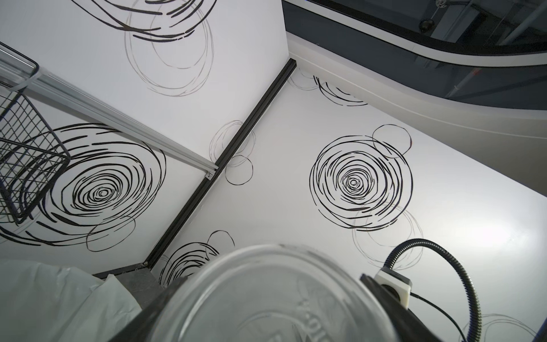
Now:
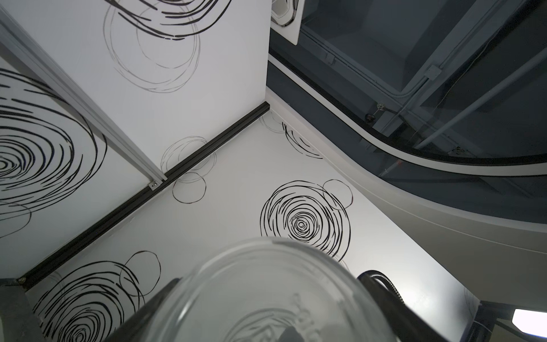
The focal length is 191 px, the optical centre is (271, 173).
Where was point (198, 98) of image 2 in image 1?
[223, 85]
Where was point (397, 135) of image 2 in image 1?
[470, 34]
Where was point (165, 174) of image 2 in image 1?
[215, 164]
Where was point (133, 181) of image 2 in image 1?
[193, 177]
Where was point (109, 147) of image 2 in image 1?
[167, 156]
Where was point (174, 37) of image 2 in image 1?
[185, 33]
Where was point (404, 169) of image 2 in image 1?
[484, 78]
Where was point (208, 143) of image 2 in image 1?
[244, 124]
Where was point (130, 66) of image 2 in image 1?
[158, 80]
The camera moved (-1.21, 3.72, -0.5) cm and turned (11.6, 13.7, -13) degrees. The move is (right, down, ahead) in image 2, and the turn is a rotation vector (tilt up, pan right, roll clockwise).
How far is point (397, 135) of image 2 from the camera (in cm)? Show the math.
Same point in image 1: (470, 34)
Lens distortion: small, but non-square pixels can throw off triangulation
Estimated depth ≈ 212.3 cm
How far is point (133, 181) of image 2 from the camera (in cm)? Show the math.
Same point in image 1: (193, 177)
Lens distortion: small
Corrected for the turn = (193, 177) rotated by (-11.6, -13.7, 13) degrees = (128, 193)
Parallax in y = 193 - 181 = 12 px
Pixels from centre = 193 - 173 = 20 px
Depth = (focal length × move down - pixels from centre × move ahead) / parallax = (191 × 3.72 - 20 × (-0.5)) / 12 = (710.52 - (-10)) / 12 = 720.52 / 12 = 60.0 cm
